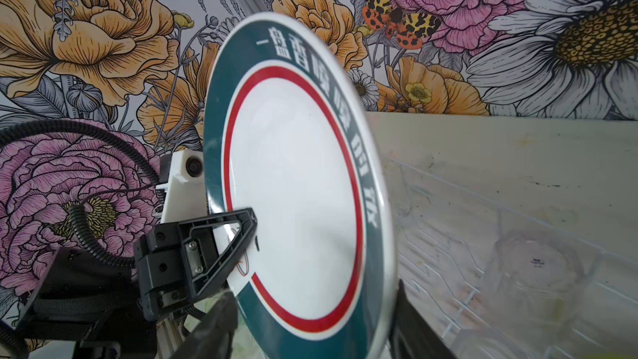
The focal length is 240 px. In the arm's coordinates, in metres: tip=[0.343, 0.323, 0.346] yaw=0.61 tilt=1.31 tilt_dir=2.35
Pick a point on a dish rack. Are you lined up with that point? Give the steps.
Dish rack: at (451, 223)
Going straight down, the gripper lands at: (340, 323)
Gap right in the image ≈ 0.072 m
Gap up in the image ≈ 0.191 m
Image right, in the arm's axes = (cos(yaw), sin(yaw)) = (cos(0.61), sin(0.61)) = (0.820, 0.573)
Image up, in the arm's axes = (-sin(yaw), cos(yaw)) = (-0.573, 0.820)
Move = gap right * image right + gap up * image up = 0.072 * (0.820, 0.573) + 0.191 * (-0.573, 0.820) = (-0.050, 0.198) m
Target = tip + move = (0.343, 0.323) + (-0.050, 0.198) = (0.293, 0.521) m
Length of the move = sqrt((-0.050)^2 + 0.198^2) = 0.204 m
Lined up (within 0.02 m)? 0.204 >= 0.02, so no
